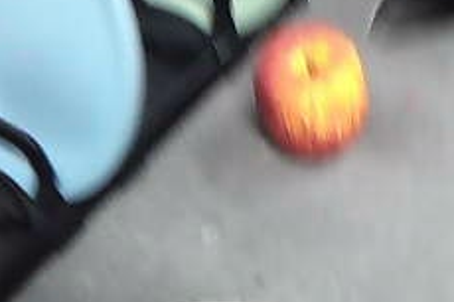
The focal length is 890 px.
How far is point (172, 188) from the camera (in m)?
0.58
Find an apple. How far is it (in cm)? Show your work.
Pixel: (310, 75)
Opposite edges: (311, 22), (311, 156)
Size in pixels = 156 - 22 = 134 px
Actual size ≈ 8.3 cm
Distance from the camera = focal length · actual size / size in pixels = 890 · 8.3 / 134 = 55.1 cm
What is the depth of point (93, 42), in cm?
51.0
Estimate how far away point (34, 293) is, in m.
0.54
